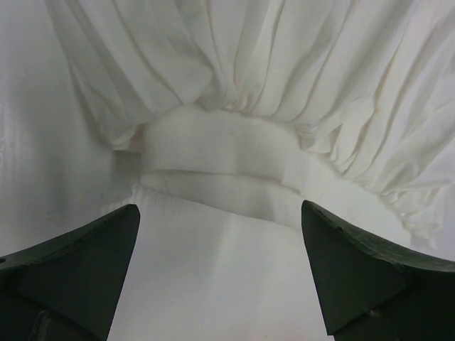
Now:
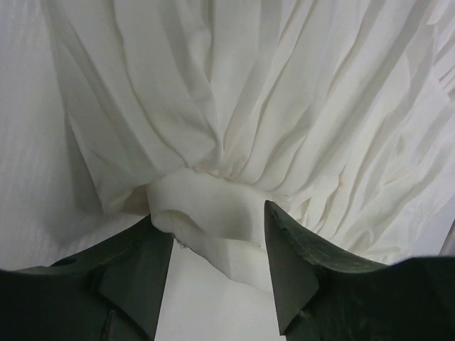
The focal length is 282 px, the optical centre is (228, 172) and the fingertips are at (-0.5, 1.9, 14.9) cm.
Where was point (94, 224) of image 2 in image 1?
[110, 158]
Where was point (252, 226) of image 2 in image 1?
[272, 163]
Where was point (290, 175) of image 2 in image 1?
[312, 101]
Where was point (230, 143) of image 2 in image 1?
[242, 69]
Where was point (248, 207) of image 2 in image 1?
[266, 143]
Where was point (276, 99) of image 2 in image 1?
[289, 10]
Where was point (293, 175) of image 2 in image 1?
[315, 100]
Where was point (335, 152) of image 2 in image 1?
[364, 69]
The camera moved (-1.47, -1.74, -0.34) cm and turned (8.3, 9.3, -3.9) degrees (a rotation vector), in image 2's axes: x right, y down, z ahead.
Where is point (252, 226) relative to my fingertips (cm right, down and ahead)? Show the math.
Match in image 1: (272, 163)
Lens distortion: small
Corrected for the turn = (272, 163) rotated by (-8.3, -9.3, 3.9) degrees = (225, 205)
Disparity in x = 225 - 252 = -27 px
Pixels from centre = 225 - 228 = -3 px
Depth = (focal length · move right - pixels from centre · move ahead) / disparity = (282 · (-1.47) - (-3) · (-0.34)) / (-27) = (-414.54 - 1.02) / (-27) = -415.56 / (-27) = 15.4 cm
Right of the camera = (x - centre x) · depth / focal length = (252 - 228) · 15.4 / 282 = 1.3 cm
Down from the camera = (y - centre y) · depth / focal length = (226 - 172) · 15.4 / 282 = 2.9 cm
From the fingertips = (right, down, depth) - fingertips = (1.3, 2.9, 15.4) - (-0.5, 1.9, 14.9) = (1.8, 1.0, 0.5) cm
Is that point where the fingertips would close? maybe
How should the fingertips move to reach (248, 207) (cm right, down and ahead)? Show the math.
Match in image 1: (266, 143)
Lens distortion: small
Corrected for the turn = (266, 143) rotated by (-8.3, -9.3, 3.9) degrees = (220, 185)
Disparity in x = 220 - 248 = -28 px
Pixels from centre = 220 - 228 = -8 px
Depth = (focal length · move right - pixels from centre · move ahead) / disparity = (282 · (-1.47) - (-8) · (-0.34)) / (-28) = (-414.54 - 2.72) / (-28) = -417.26 / (-28) = 14.9 cm
Right of the camera = (x - centre x) · depth / focal length = (248 - 228) · 14.9 / 282 = 1.1 cm
Down from the camera = (y - centre y) · depth / focal length = (207 - 172) · 14.9 / 282 = 1.8 cm
From the fingertips = (right, down, depth) - fingertips = (1.1, 1.8, 14.9) - (-0.5, 1.9, 14.9) = (1.6, -0.1, 0.0) cm
Is that point where the fingertips would close? yes
